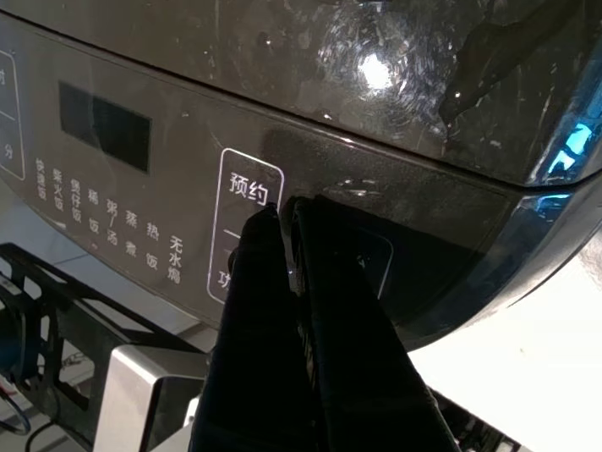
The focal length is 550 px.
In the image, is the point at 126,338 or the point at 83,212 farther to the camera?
the point at 126,338

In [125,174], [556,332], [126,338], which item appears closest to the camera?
[125,174]

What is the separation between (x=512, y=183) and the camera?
0.099 meters

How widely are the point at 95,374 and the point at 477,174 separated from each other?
0.465 metres

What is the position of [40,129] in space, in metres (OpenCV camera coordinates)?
(-0.085, -0.031, 0.172)

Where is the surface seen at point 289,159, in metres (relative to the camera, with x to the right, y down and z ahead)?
(-0.003, -0.014, 0.121)

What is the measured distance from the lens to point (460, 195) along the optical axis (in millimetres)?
104

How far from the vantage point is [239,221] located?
13.5 centimetres

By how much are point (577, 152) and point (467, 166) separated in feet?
0.057

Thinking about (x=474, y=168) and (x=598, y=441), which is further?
(x=598, y=441)

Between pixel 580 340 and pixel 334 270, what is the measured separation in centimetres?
21.1

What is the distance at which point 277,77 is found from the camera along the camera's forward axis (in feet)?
0.379

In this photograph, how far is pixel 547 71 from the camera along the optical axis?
0.297 ft

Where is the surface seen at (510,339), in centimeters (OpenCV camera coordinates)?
(10.6, 5.9, 28.7)

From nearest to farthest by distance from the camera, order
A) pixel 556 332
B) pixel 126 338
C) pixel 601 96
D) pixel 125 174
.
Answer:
pixel 601 96 < pixel 125 174 < pixel 556 332 < pixel 126 338

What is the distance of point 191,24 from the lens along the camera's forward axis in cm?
12.3

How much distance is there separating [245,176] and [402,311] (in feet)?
0.155

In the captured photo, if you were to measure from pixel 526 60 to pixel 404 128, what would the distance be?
23mm

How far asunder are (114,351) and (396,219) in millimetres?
409

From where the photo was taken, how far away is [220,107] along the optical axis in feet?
0.413

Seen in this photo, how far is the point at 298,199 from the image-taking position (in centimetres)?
12.4

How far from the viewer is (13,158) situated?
19.0cm

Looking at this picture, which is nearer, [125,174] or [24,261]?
[125,174]
